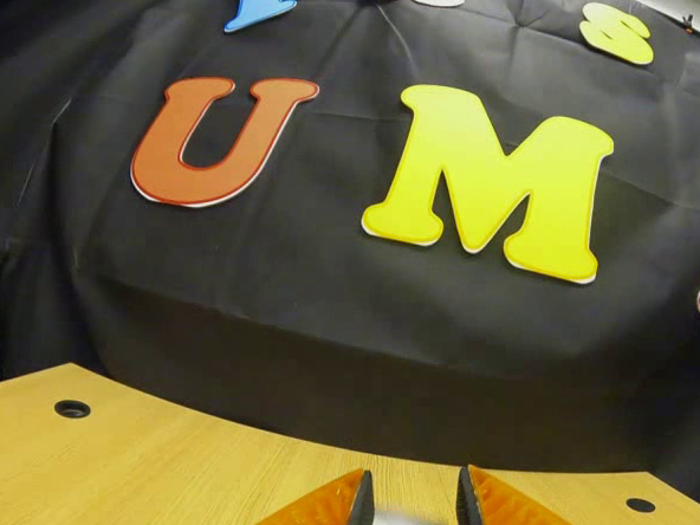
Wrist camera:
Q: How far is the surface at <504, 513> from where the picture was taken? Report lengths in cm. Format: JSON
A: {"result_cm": 7.8}
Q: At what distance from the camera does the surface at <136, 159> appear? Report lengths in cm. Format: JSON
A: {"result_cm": 56.2}
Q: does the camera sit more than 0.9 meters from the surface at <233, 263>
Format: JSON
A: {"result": false}
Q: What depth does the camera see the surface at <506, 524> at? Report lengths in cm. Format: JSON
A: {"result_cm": 7.2}
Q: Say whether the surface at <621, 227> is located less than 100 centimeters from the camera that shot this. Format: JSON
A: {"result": true}
